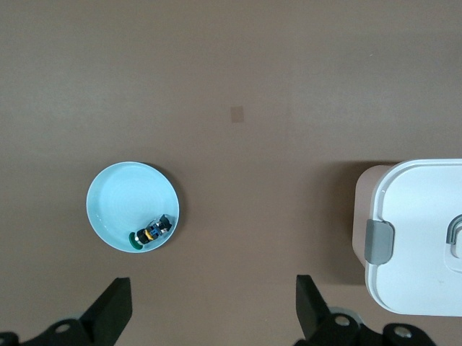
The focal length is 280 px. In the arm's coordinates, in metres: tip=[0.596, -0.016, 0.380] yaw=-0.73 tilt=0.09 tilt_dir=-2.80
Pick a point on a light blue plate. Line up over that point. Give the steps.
Light blue plate: at (131, 194)
Going straight down, the gripper lands at: (236, 174)
Gap right in the image ≈ -0.212 m
Gap up in the image ≈ -0.037 m
Image right, in the arm's axes = (cos(yaw), sin(yaw)) = (cos(-0.73), sin(-0.73)) = (0.745, -0.667)
Image up, in the arm's axes = (-sin(yaw), cos(yaw)) = (0.667, 0.745)
Move = gap right × image right + gap up × image up = -0.212 × (0.745, -0.667) + (-0.037) × (0.667, 0.745) = (-0.183, 0.114) m
Target = tip + move = (0.596, -0.016) + (-0.183, 0.114) = (0.413, 0.098) m
Length of the move = √((-0.183)² + 0.114²) = 0.216 m
Lined up before the move (within 0.02 m)? 0.216 ≥ 0.02, so no
